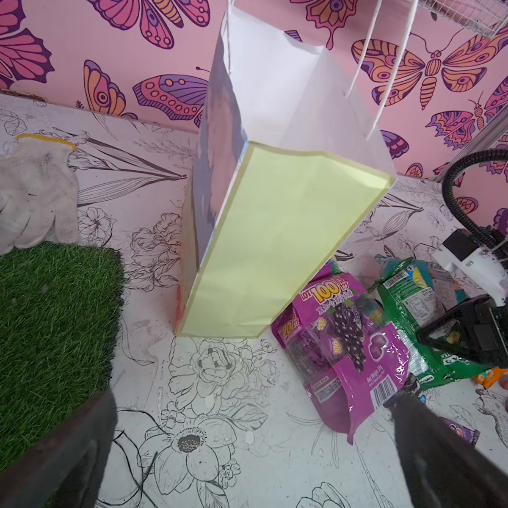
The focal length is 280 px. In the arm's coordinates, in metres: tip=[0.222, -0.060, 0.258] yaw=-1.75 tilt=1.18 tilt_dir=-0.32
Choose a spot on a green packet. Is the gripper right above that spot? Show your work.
Green packet: pixel (407, 303)
Going straight down, the gripper lands at: (167, 472)
Offset right in the picture ≈ 0.297 m
Offset up in the picture ≈ 0.180 m
Picture right, in the arm's axes = (cos(yaw), sin(yaw)) = (cos(-1.75), sin(-1.75)) = (-0.178, -0.984)
Picture up, in the arm's axes = (-sin(yaw), cos(yaw)) = (0.984, -0.178)
Move = offset right · picture right + offset up · picture up = 0.297 · (-0.178, -0.984) + 0.180 · (0.984, -0.178) = (0.124, -0.324) m
Goal = tip + move = (0.222, -0.060) + (0.124, -0.324) = (0.346, -0.384) m
Distance to move = √(0.124² + (-0.324)²) = 0.347 m
Lined up (within 0.02 m)? 0.347 ≥ 0.02, so no
